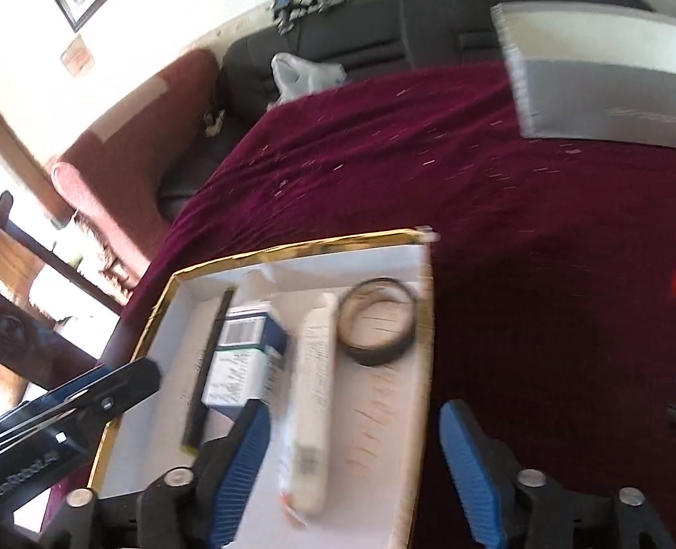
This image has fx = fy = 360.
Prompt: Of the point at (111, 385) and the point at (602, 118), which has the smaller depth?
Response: The point at (111, 385).

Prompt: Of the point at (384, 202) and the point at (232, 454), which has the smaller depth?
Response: The point at (232, 454).

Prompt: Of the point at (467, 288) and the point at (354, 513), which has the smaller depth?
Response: The point at (354, 513).

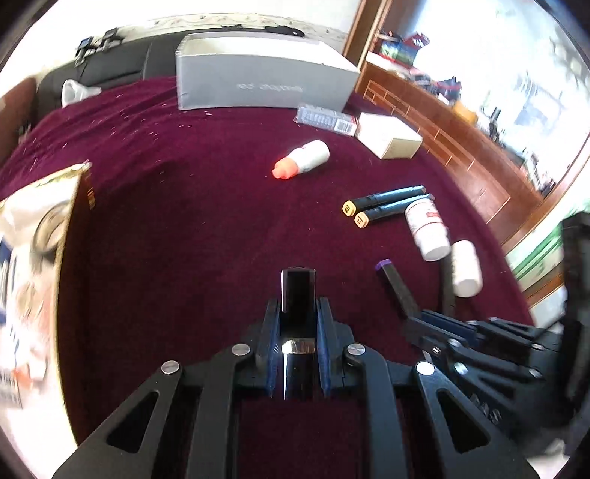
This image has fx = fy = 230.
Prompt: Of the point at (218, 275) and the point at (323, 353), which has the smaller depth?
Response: The point at (323, 353).

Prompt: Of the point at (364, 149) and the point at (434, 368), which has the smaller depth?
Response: The point at (434, 368).

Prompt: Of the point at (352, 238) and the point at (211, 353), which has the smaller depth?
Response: The point at (211, 353).

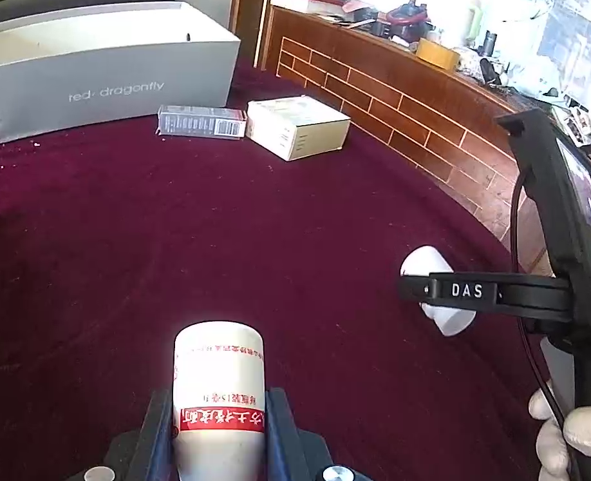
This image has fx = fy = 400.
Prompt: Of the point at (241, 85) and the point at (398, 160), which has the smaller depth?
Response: The point at (398, 160).

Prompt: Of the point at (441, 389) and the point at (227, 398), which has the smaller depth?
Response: The point at (227, 398).

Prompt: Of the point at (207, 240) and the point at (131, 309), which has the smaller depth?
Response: The point at (131, 309).

